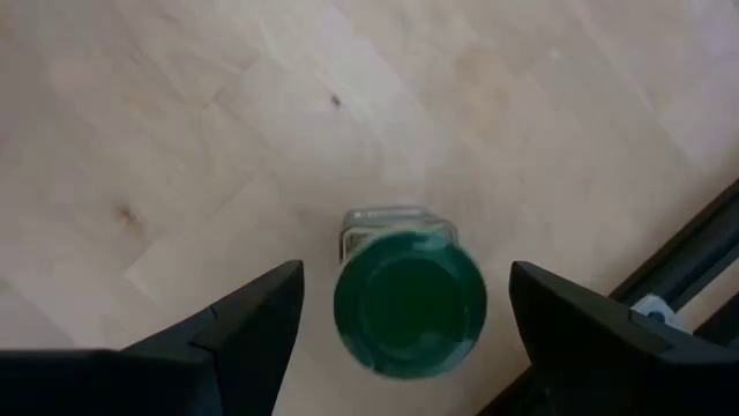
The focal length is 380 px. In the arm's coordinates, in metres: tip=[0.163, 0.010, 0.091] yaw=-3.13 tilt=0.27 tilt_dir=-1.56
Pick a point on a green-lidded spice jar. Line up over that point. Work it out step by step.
Green-lidded spice jar: at (411, 303)
Going straight down, the gripper lands at: (407, 273)
Gap right in the image: about 0.000 m
Gap up in the image: about -0.006 m
Image right, in the arm's axes = (cos(yaw), sin(yaw)) = (cos(-3.13), sin(-3.13)) = (-1.000, -0.012)
Image up, in the arm's axes = (-sin(yaw), cos(yaw)) = (0.012, -1.000)
Move = gap right * image right + gap up * image up = 0.000 * (-1.000, -0.012) + (-0.006) * (0.012, -1.000) = (0.000, 0.006) m
Target = tip + move = (0.163, 0.010) + (0.000, 0.006) = (0.163, 0.016) m
Distance to move = sqrt(0.000^2 + 0.006^2) = 0.006 m
Lined up before moving (within 0.02 m)? 0.006 < 0.02, so yes
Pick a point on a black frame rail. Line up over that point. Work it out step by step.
Black frame rail: at (693, 260)
Going straight down, the gripper lands at: (407, 273)
Gap right in the image: about 0.168 m
Gap up in the image: about -0.018 m (measured parallel to the ground, though from here the point appears above the landing spot)
Image right, in the arm's axes = (cos(yaw), sin(yaw)) = (cos(-3.13), sin(-3.13)) = (-1.000, -0.012)
Image up, in the arm's axes = (-sin(yaw), cos(yaw)) = (0.012, -1.000)
Move = gap right * image right + gap up * image up = 0.168 * (-1.000, -0.012) + (-0.018) * (0.012, -1.000) = (-0.168, 0.016) m
Target = tip + move = (0.163, 0.010) + (-0.168, 0.016) = (-0.005, 0.026) m
Distance to move = sqrt((-0.168)^2 + 0.016^2) = 0.169 m
Lined up before moving (within 0.02 m)? 0.169 >= 0.02, so no
